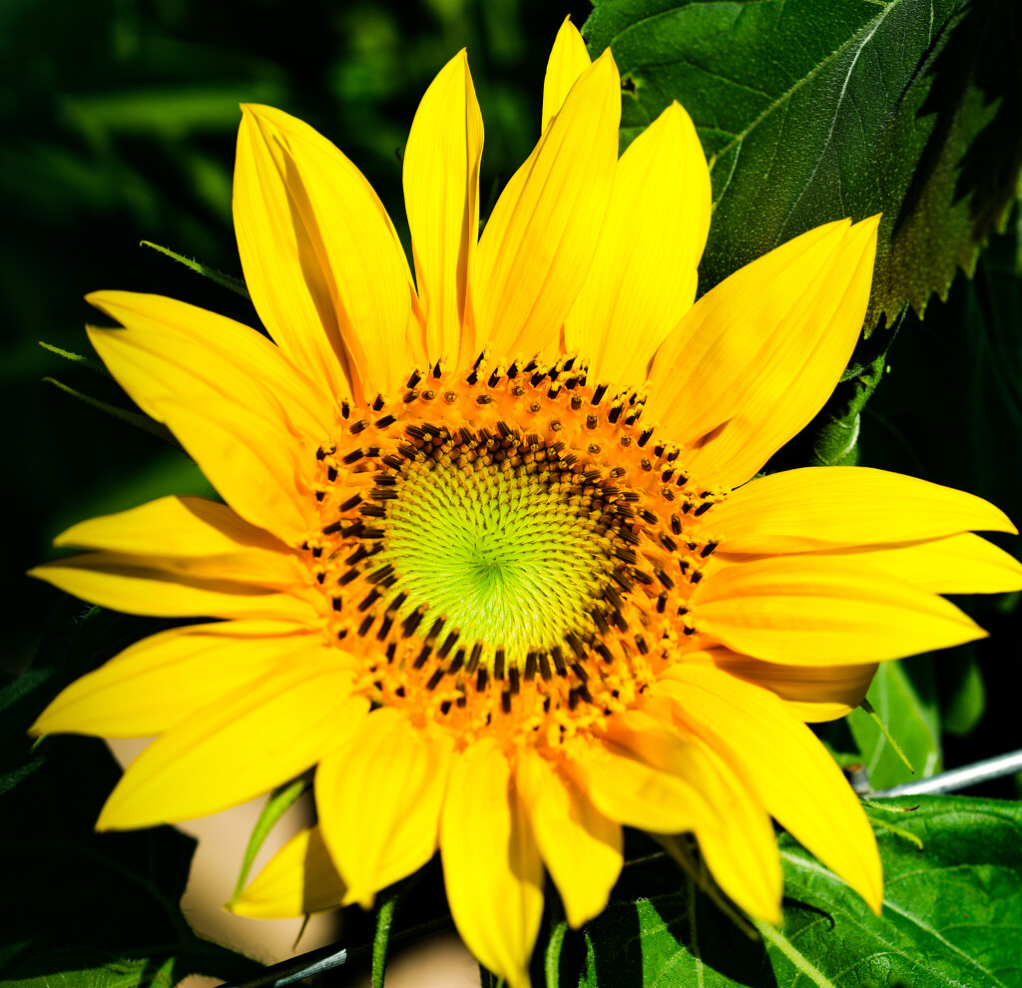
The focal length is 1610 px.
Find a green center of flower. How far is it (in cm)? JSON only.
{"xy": [497, 543], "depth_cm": 26.9}
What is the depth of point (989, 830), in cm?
26.6
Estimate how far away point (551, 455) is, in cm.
27.2
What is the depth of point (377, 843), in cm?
21.0
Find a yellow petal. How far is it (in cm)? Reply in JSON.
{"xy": [443, 205], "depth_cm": 24.5}
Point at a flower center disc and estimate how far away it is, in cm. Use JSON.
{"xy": [507, 549], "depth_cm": 26.9}
